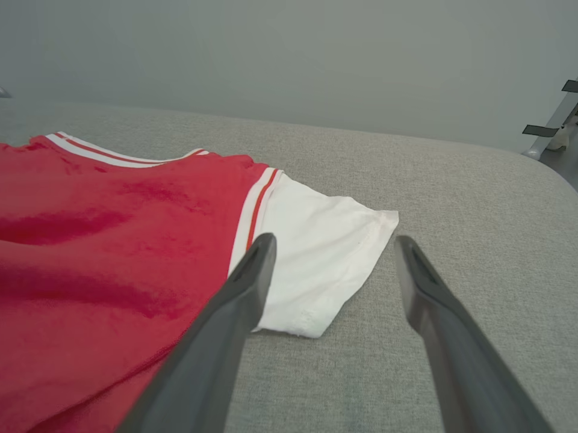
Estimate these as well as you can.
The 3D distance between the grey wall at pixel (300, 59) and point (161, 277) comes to 46.7 cm.
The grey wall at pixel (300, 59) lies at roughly 52.1 cm from the camera.
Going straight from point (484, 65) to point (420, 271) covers 54.9 cm.
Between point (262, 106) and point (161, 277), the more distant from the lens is point (262, 106).
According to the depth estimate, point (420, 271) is 8.4 cm from the camera.
